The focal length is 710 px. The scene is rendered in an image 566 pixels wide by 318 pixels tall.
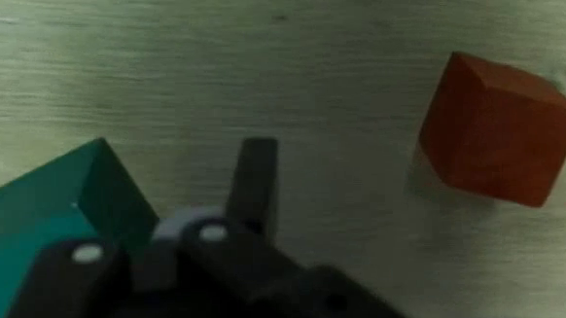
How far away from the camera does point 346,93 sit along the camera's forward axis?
276 mm

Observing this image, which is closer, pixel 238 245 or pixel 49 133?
pixel 238 245

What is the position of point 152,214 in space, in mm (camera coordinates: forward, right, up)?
(286, -51, -21)

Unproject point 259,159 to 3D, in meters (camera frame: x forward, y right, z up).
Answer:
(0.145, -0.005, 0.000)

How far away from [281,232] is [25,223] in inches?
4.19

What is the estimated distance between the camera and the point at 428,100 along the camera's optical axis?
11.03 inches

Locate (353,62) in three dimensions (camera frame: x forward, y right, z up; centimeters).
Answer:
(27.0, 2.7, 3.7)

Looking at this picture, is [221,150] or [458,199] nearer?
[221,150]

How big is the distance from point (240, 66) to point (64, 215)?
0.084 meters

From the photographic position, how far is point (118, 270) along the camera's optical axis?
109 millimetres

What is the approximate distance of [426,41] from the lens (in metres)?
0.269

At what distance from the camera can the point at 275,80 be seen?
0.890 ft

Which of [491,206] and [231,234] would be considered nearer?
[231,234]

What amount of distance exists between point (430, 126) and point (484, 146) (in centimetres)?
3.2

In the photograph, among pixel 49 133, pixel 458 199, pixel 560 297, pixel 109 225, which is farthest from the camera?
pixel 560 297

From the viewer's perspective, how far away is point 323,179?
0.292 meters

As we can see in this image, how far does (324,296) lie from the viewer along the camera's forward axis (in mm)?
95

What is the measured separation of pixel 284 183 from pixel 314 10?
73 millimetres

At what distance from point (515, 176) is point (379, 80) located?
0.063 meters

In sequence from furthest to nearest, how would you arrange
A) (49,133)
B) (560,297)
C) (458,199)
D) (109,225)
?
(560,297)
(458,199)
(49,133)
(109,225)

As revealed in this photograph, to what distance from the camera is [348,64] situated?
27.1 cm

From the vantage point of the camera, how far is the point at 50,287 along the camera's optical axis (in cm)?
10.4

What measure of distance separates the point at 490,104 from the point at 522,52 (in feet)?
0.159
